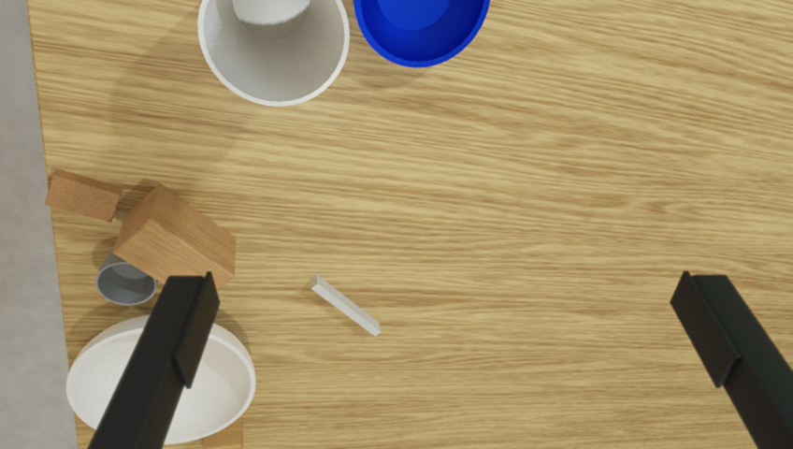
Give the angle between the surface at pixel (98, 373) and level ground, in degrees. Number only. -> 41
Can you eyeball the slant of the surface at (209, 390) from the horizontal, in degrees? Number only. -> 34
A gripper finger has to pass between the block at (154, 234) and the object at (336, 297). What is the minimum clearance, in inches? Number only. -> 4
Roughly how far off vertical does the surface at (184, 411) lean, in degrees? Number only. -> 44
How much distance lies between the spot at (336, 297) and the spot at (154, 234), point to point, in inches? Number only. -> 8
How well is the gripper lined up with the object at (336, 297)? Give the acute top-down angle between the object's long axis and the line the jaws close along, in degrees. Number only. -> 52
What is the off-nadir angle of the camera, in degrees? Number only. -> 37
